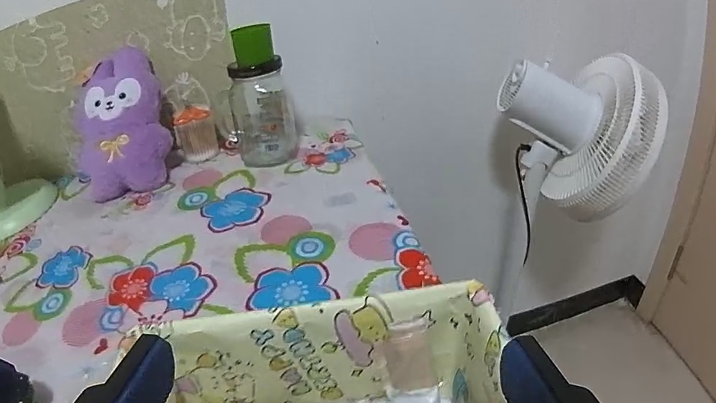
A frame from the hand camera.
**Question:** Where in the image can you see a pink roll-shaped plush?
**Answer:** I can't find the pink roll-shaped plush in this picture.

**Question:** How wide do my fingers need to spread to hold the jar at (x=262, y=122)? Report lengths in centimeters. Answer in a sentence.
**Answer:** Width-wise, the jar at (x=262, y=122) comes in at 7.6 centimeters.

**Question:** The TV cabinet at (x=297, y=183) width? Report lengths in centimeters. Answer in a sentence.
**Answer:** I can't see the TV cabinet here.

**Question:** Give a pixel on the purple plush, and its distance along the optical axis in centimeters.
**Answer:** (x=121, y=137), 54.8 centimeters

